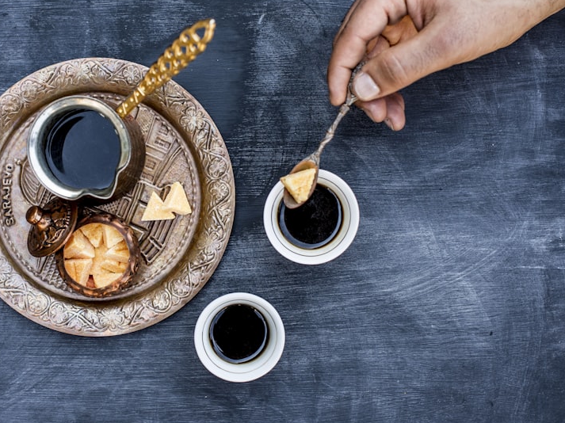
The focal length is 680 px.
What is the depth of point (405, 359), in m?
0.517
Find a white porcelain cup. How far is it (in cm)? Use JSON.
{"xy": [334, 243], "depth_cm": 47.8}
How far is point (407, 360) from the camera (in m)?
0.517
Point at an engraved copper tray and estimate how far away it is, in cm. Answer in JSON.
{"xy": [160, 241], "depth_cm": 49.3}
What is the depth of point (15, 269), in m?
0.488
